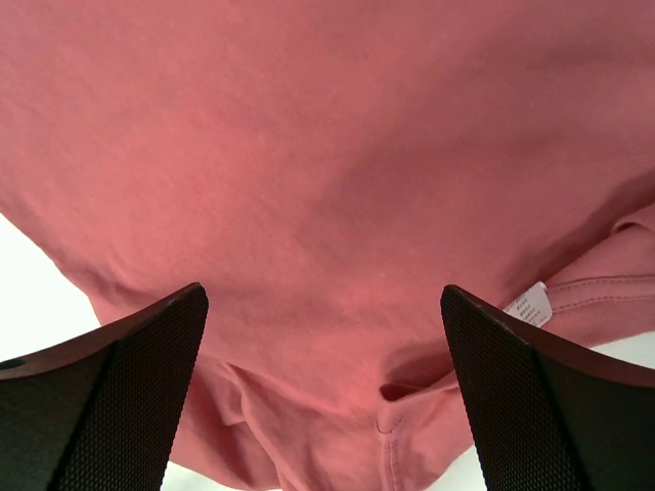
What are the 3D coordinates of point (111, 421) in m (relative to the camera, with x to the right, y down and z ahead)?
(-0.047, 0.038, 0.086)

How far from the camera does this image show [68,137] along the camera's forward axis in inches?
9.62

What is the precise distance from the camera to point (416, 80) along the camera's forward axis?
7.48 inches

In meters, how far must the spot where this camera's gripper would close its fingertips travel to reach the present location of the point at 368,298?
0.09

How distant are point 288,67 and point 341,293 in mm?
125

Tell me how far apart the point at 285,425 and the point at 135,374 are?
0.19 metres

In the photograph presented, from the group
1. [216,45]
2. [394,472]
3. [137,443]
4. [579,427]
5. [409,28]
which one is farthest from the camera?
[394,472]

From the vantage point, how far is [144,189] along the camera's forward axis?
24.3 cm

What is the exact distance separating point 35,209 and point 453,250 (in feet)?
0.89

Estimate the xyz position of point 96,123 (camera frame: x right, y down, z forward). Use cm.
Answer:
(-13.8, -7.3, 23.6)

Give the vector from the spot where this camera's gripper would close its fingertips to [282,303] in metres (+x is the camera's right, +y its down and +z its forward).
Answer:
(-0.025, 0.017, 0.095)

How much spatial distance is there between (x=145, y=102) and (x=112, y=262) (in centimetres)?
10.9

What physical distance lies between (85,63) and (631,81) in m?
0.28

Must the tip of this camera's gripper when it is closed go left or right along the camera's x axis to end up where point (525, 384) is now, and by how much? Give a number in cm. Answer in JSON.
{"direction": "right", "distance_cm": 4.5}

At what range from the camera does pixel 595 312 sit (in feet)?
0.67

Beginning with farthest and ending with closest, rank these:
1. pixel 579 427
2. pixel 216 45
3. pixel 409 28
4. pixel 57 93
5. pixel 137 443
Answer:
pixel 57 93 → pixel 216 45 → pixel 409 28 → pixel 137 443 → pixel 579 427

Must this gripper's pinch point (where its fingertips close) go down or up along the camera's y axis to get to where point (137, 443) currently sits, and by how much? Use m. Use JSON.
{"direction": "down", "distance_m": 0.031}

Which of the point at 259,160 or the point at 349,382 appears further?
the point at 349,382

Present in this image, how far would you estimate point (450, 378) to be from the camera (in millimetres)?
220

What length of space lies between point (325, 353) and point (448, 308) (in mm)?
124

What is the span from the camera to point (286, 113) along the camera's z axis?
0.684 ft

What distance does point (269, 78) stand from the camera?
0.20m

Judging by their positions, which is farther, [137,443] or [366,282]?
[366,282]

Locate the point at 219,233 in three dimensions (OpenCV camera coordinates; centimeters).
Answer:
(-6.6, -0.7, 24.0)

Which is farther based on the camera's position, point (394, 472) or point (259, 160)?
point (394, 472)

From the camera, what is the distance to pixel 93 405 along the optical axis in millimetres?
79

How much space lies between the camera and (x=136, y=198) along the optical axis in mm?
246
